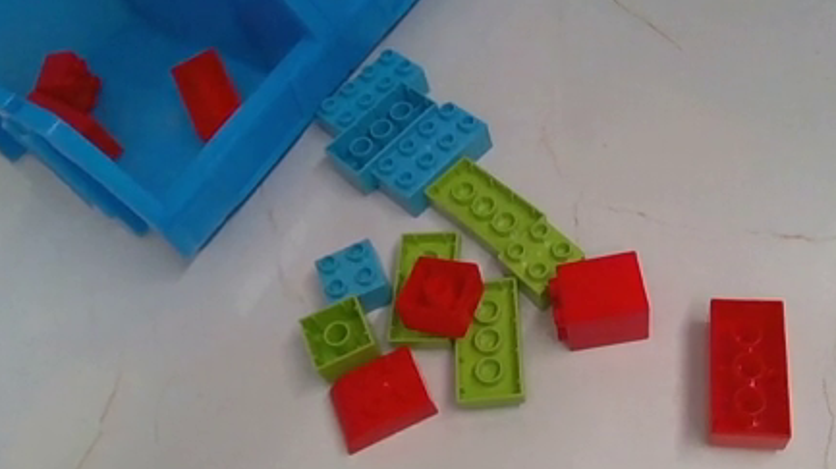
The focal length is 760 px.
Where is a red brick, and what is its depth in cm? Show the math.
Pixel: (599, 300)
Edges: (554, 310), (645, 294)
Apparent size = √((645 − 554)² + (310 − 294)²) = 92 px
Physical size ≈ 4.2 cm
Distance = focal length × physical size / apparent size = 760 × 4.2 / 92 = 34.7 cm
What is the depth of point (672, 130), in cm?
42.2
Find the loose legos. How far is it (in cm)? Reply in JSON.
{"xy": [456, 303], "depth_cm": 35.5}
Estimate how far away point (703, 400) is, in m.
0.35
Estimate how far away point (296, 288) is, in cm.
41.9
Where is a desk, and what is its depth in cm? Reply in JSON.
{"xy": [821, 62], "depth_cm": 42.5}
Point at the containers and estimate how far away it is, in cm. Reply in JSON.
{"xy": [147, 199], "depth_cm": 38.4}
